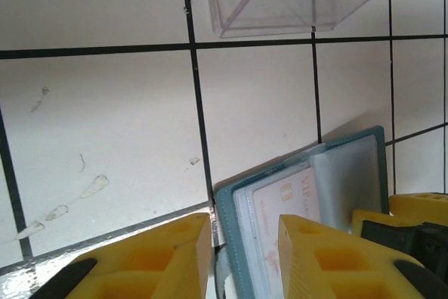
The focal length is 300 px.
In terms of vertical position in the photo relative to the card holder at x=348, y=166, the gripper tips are further down.
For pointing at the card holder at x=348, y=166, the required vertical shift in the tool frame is down.
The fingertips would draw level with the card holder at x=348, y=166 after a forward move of 137 mm.
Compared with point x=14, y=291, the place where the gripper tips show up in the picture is higher.
